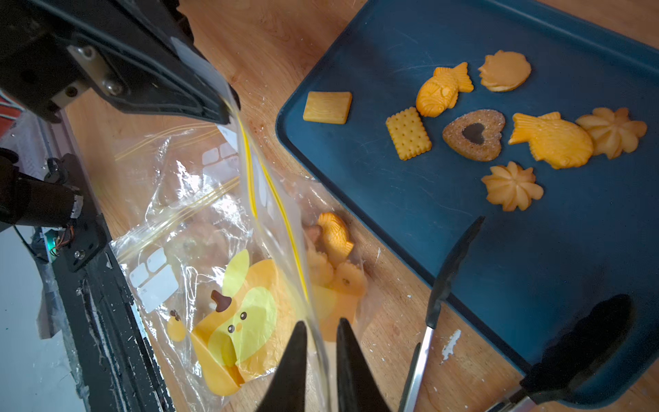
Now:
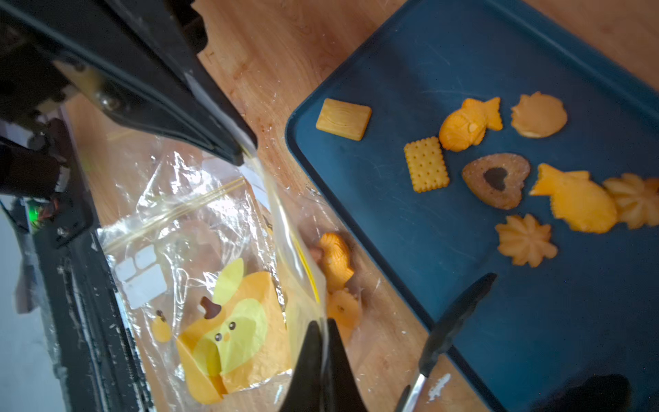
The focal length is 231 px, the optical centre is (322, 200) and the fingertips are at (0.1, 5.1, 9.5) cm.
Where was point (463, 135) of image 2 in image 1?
[437, 100]
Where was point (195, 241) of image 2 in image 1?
[202, 241]
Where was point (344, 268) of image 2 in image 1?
[343, 242]
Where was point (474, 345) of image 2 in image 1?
[477, 295]
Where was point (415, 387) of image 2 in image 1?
[424, 341]
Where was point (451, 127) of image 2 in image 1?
[425, 94]
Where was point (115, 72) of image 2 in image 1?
[115, 45]
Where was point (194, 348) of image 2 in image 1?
[209, 341]
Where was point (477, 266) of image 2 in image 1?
[469, 219]
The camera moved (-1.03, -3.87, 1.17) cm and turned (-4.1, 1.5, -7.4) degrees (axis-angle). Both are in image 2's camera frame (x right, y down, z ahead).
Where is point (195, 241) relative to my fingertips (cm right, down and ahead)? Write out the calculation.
Match in image 1: (202, 241)
Lens distortion: small
With the camera's turn undone = (202, 241) rotated by (4.1, -1.5, 7.4) degrees = (192, 208)
Disparity in y = 208 - 241 = -33 px
Pixels from centre = 208 - 200 = 8 px
Depth = (focal length × move down - pixels from centre × move ahead) / disparity = (231 × (-3.87) - 8 × 1.17) / (-33) = (-893.97 - 9.36) / (-33) = -903.33 / (-33) = 27.4 cm
Right of the camera ≈ -15.0 cm
Down from the camera ≈ 4.5 cm
From the fingertips = (right, down, depth) - fingertips = (-15.0, 4.5, 27.4) - (0.1, 5.1, 9.5) = (-15.1, -0.6, 17.9) cm
Between the fingers? no
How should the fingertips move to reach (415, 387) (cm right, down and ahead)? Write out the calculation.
Match in image 1: (424, 341)
Lens distortion: small
With the camera's turn undone = (424, 341) rotated by (4.1, -1.5, 7.4) degrees = (396, 329)
Disparity in y = 329 - 387 = -58 px
Pixels from centre = 329 - 200 = 129 px
Depth = (focal length × move down - pixels from centre × move ahead) / disparity = (231 × (-3.87) - 129 × 1.17) / (-58) = (-893.97 - 150.93) / (-58) = -1044.9 / (-58) = 18.0 cm
Right of the camera ≈ 7.3 cm
Down from the camera ≈ 13.6 cm
From the fingertips = (right, down, depth) - fingertips = (7.3, 13.6, 18.0) - (0.1, 5.1, 9.5) = (7.2, 8.5, 8.5) cm
Between the fingers? no
